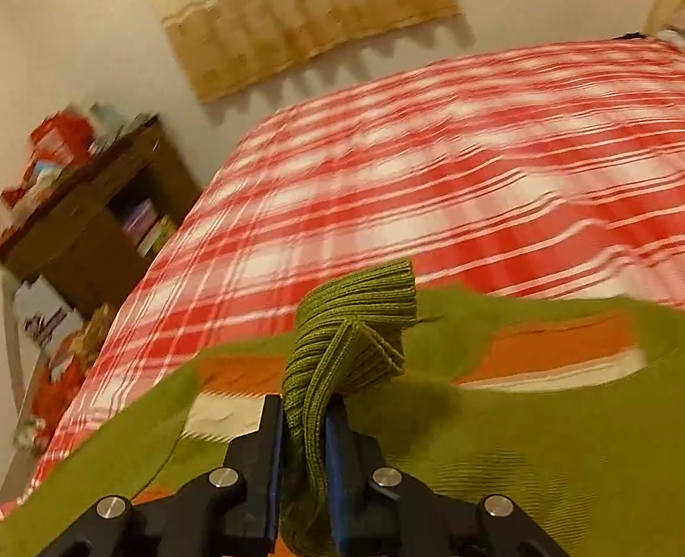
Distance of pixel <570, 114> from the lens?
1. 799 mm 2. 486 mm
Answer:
2
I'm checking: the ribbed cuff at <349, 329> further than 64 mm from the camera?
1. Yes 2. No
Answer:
1
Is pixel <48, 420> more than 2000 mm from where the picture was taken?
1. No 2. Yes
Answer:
1
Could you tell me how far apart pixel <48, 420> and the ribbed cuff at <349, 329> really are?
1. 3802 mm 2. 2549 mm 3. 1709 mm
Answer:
3
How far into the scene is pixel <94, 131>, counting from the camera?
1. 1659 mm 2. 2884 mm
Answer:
1
